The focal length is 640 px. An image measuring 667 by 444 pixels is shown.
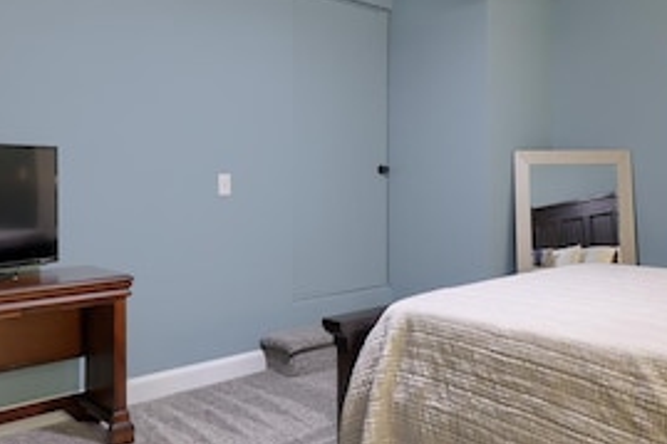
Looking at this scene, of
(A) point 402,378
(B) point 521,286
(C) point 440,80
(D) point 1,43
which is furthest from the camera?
(C) point 440,80

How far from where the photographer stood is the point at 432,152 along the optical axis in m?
4.48

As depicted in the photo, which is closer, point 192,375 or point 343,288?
point 192,375

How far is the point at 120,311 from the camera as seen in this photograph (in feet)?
9.74

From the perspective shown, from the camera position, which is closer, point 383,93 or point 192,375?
point 192,375

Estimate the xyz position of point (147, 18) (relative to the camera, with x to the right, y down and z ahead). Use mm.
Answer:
(-996, -1114, 3494)

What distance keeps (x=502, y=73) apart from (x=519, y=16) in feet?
1.56

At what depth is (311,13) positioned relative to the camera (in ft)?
13.9

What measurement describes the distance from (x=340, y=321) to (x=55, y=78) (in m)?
1.98

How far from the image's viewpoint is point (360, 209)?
15.3 ft

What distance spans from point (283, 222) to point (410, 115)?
4.16 ft

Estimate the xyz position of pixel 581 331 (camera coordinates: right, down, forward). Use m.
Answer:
(0.72, 0.31, 1.82)

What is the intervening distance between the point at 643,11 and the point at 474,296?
2.91m

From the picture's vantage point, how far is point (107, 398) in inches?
121

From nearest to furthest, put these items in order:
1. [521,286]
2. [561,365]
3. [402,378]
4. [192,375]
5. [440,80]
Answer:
[561,365] → [402,378] → [521,286] → [192,375] → [440,80]

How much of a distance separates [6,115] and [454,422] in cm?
248

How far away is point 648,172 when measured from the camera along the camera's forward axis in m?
4.18

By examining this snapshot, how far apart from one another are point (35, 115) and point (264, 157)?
4.37 ft

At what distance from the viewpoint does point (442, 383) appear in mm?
2019

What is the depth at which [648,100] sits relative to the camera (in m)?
4.13

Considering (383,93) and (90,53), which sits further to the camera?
(383,93)

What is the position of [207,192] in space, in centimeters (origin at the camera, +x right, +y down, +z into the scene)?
(-73, -18, 379)

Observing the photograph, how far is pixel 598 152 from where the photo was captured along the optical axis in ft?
14.1
